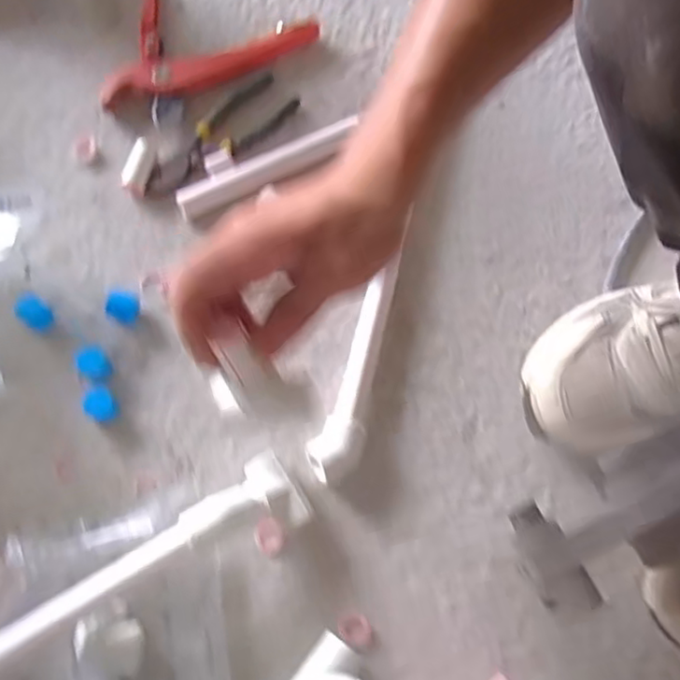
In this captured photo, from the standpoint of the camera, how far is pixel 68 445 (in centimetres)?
49.7

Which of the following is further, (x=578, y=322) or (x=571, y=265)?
(x=571, y=265)

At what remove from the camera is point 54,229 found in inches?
22.32

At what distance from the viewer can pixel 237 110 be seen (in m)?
0.597

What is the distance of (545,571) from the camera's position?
0.391 metres

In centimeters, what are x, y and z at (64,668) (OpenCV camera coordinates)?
(-18.3, 21.9, 43.6)

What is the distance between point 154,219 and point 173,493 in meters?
0.235

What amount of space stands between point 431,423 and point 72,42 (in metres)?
0.493

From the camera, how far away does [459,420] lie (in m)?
0.515

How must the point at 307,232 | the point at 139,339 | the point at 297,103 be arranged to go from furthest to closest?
the point at 297,103 > the point at 139,339 > the point at 307,232

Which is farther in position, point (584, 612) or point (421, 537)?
point (421, 537)

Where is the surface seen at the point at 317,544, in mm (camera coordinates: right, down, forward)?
(-17, 150, 480)

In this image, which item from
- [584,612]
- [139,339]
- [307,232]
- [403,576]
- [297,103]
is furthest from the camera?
[297,103]

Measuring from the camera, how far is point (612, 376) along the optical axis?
0.469 m

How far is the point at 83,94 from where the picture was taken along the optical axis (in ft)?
1.974

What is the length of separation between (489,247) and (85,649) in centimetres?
43.2

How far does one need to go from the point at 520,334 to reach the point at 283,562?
0.262m

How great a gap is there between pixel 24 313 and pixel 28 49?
0.274 metres

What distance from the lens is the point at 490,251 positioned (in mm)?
566

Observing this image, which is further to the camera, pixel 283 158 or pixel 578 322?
pixel 283 158

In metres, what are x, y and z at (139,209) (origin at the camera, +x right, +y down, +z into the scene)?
(-0.173, -0.112, 0.565)

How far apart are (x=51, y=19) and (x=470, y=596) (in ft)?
2.099

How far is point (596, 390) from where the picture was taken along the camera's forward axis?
0.469 m
